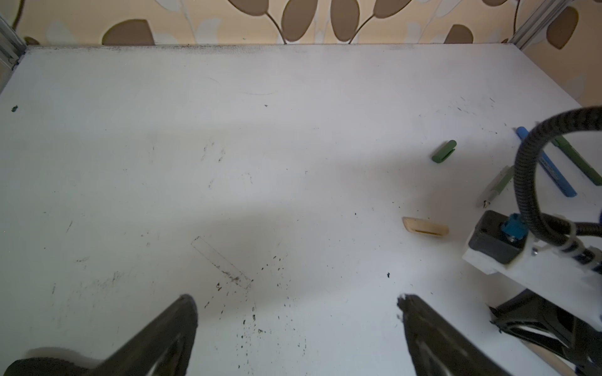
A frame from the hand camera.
The distance from the camera to the spot at <190, 286> is 229 millimeters.
Comparing how far the spot at <515, 225> and the spot at <235, 170> are from the camera, the farther is the spot at <235, 170>.
Of the spot at <398, 148> and the spot at <285, 36>, the lower depth value goes to the spot at <398, 148>.
The spot at <374, 73> sits 449 millimeters from the camera.
In this image, the depth of the spot at <247, 148> is roughly 322 millimeters.
A straight line from the spot at <285, 36> to the spot at <190, 286> would be 501 millimeters long.
